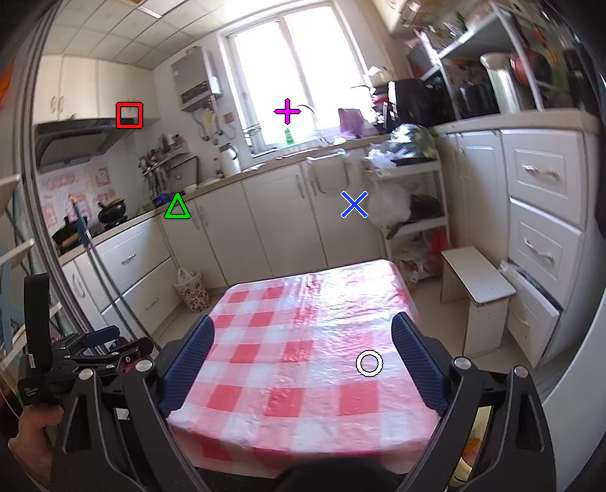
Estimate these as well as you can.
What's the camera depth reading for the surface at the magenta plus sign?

About 5.6 feet.

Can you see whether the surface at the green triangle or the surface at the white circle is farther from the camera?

The surface at the green triangle.

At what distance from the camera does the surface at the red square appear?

About 4.3 feet.

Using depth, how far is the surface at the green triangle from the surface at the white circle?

About 5.1 feet.

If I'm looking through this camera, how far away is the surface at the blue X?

About 4.1 feet.

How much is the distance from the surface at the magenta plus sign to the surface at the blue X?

About 3.5 feet.

